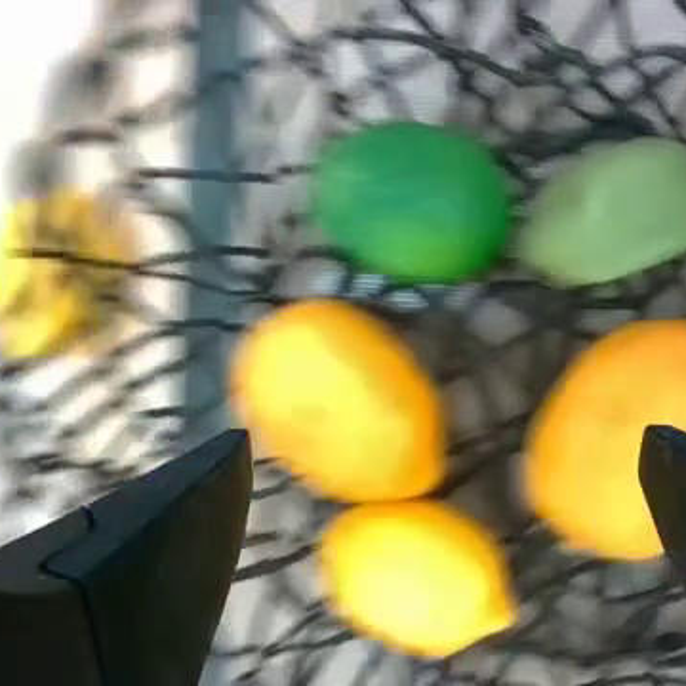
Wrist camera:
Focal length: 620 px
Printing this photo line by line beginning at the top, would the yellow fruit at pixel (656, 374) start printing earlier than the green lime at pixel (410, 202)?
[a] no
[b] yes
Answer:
[a]
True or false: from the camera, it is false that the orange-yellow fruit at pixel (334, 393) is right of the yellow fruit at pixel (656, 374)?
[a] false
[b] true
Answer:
[b]
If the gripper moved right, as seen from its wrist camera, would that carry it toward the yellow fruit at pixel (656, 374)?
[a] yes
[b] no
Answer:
[a]
